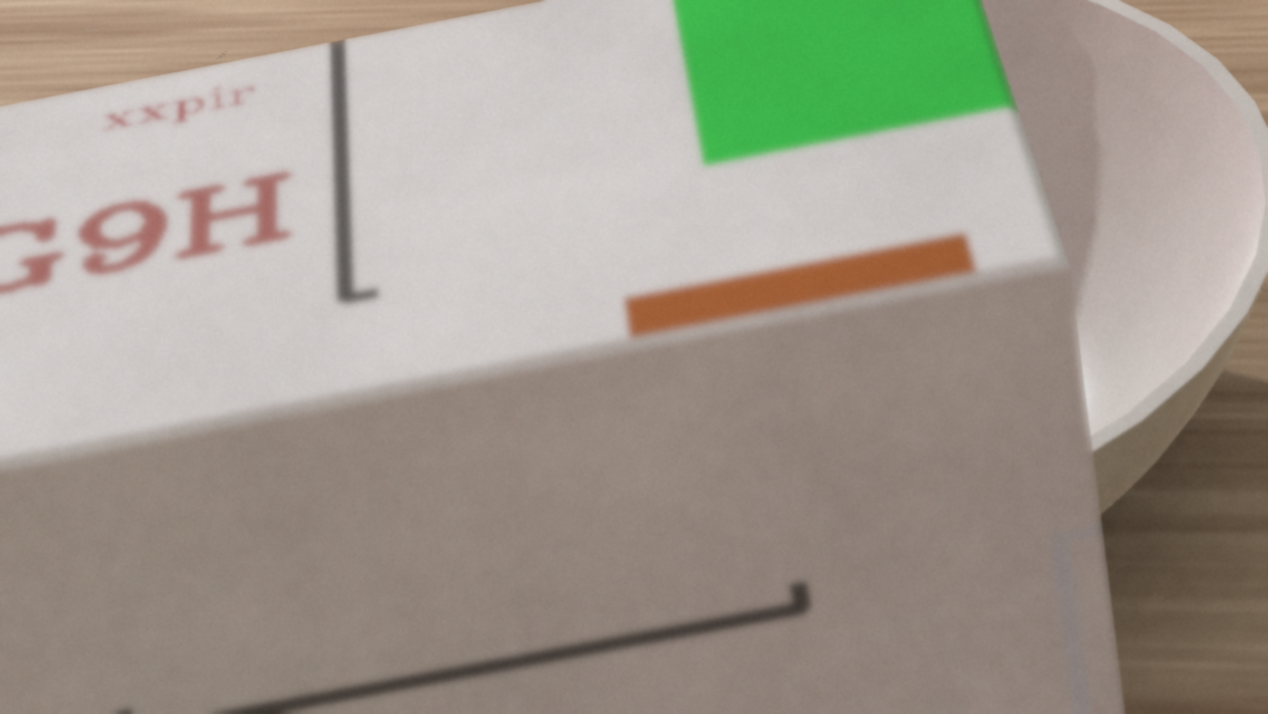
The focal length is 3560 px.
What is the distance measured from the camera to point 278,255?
325mm

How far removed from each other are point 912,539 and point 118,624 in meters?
0.071

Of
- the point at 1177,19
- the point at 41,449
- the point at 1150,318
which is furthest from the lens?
the point at 1177,19

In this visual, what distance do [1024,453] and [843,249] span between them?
2.5cm

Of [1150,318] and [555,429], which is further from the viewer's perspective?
[1150,318]

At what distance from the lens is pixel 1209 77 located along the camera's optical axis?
1.983 ft

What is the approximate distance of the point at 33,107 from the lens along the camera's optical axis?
354 millimetres

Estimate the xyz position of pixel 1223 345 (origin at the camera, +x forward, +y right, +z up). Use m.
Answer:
(0.545, 0.090, 0.002)

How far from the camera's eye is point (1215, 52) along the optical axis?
0.709 meters

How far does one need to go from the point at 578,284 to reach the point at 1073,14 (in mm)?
335

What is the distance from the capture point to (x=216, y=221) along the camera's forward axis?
1.087 ft

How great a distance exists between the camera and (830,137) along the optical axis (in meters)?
0.325

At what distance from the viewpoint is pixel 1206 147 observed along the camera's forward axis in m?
0.605

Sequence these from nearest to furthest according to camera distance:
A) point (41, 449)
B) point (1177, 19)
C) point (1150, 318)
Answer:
point (41, 449) < point (1150, 318) < point (1177, 19)

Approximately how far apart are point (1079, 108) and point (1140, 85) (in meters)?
0.015

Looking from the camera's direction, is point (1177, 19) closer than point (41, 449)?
No

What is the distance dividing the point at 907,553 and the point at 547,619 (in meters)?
0.033

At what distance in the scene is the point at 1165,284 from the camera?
60.8 centimetres

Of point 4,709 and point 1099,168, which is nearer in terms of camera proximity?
point 4,709

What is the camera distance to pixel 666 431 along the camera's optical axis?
12.21 inches

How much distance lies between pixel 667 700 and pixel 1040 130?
1.079ft

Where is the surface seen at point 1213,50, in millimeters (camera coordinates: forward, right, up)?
(710, 115, 61)

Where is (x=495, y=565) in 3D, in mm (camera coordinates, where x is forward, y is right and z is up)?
(317, -12, -19)
